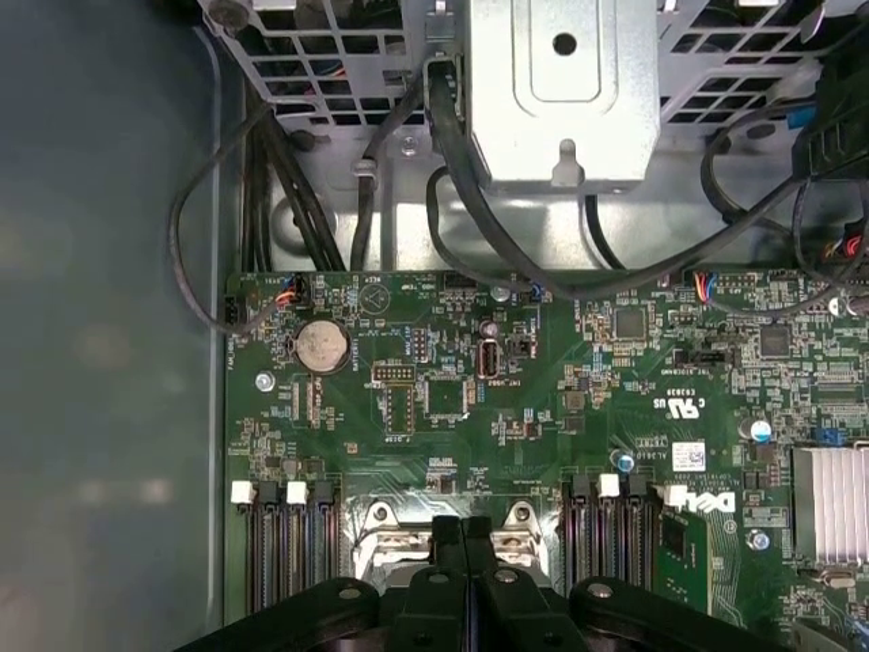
Query: How far would I have to move to get from the metal drive cage @ [564, 82] to the motherboard @ [543, 409] in a straight line?
Result: 12.2 centimeters
Query: How broad is the coin battery @ [322, 347]?
Result: 2.2 centimeters
